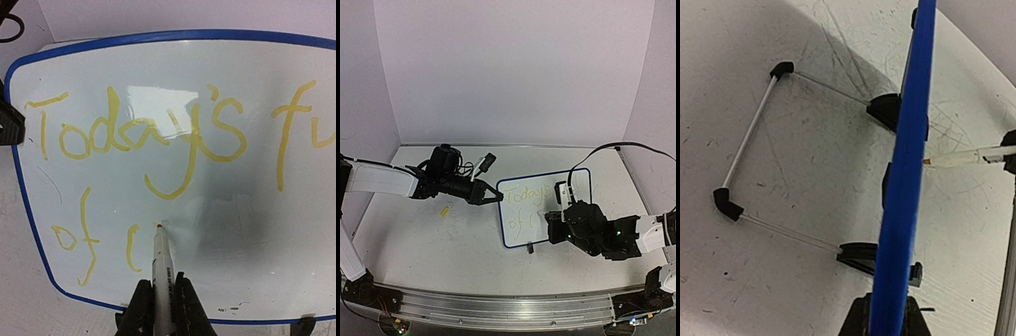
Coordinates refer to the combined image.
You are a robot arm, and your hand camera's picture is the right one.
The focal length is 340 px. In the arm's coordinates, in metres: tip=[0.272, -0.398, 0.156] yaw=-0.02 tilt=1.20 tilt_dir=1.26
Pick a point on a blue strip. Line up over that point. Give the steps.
Blue strip: at (911, 120)
Going straight down, the gripper lands at: (754, 328)
Gap right in the picture ~ -0.028 m (as if seen from straight overhead; perspective puts the point's pixel right of the landing spot)
Gap up in the picture ~ 0.028 m
Picture right, in the arm's axes = (cos(yaw), sin(yaw)) = (cos(-0.02), sin(-0.02)) = (1.000, -0.020)
Picture up, in the arm's axes = (-sin(yaw), cos(yaw)) = (0.020, 1.000)
Move = gap right * picture right + gap up * picture up = -0.028 * (1.000, -0.020) + 0.028 * (0.020, 1.000) = (-0.027, 0.029) m
Goal = tip + move = (0.272, -0.398) + (-0.027, 0.029) = (0.245, -0.369) m
Distance to move = sqrt((-0.027)**2 + 0.029**2) = 0.040 m
Lined up already (within 0.02 m)? 0.040 >= 0.02, so no
